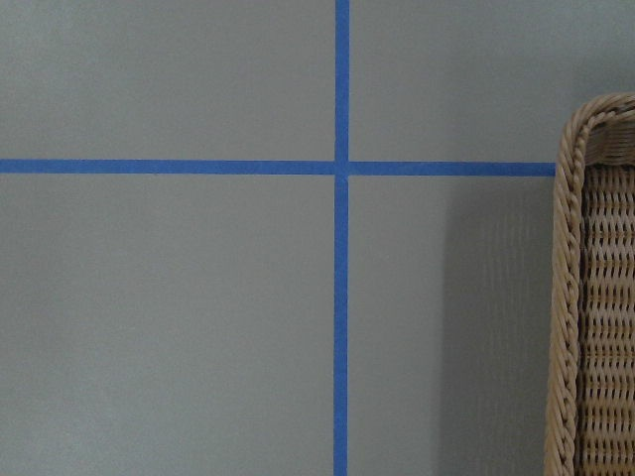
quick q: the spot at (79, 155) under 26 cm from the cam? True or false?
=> False.
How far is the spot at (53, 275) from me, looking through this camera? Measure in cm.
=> 34.2 cm.
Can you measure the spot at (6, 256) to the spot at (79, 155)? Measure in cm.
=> 9.3 cm.
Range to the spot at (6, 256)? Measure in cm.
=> 34.1 cm.
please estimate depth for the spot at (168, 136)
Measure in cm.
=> 34.1 cm.
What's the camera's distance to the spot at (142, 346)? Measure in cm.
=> 34.2 cm.
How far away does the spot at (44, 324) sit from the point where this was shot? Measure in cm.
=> 34.2 cm.
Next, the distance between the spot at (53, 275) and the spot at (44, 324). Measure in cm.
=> 3.8 cm.
